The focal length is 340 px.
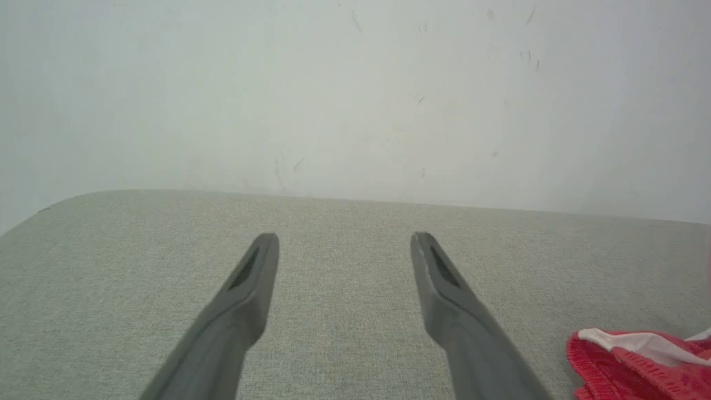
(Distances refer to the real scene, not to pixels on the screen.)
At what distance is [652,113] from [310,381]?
71.8 cm

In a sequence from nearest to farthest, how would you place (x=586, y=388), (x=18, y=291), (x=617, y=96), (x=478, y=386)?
(x=478, y=386), (x=586, y=388), (x=18, y=291), (x=617, y=96)

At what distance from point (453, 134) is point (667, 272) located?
0.34 meters

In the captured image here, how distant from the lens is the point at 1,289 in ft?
0.91

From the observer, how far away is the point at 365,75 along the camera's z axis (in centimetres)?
53.6

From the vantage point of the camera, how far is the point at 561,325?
272 mm

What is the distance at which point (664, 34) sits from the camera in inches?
20.60

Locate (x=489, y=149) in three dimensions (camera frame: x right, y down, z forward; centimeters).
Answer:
(23.6, -9.0, 60.6)

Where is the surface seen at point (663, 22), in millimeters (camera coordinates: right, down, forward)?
(488, -282, 514)

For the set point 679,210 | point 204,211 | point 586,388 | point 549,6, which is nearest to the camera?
point 586,388

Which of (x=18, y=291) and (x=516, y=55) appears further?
(x=516, y=55)

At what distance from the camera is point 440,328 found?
0.08 meters

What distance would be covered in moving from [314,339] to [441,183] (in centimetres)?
45.3

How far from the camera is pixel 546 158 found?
62.0 cm

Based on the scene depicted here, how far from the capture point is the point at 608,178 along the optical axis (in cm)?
64.6

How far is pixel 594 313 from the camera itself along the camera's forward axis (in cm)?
28.7

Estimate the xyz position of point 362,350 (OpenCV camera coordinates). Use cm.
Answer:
(0.4, 10.4, 23.9)

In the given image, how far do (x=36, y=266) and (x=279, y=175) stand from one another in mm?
361

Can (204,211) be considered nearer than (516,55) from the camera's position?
Yes

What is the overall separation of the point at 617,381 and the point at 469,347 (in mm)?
210

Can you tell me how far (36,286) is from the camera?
0.28 meters

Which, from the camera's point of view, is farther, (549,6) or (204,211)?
(549,6)

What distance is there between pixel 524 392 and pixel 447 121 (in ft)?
1.84
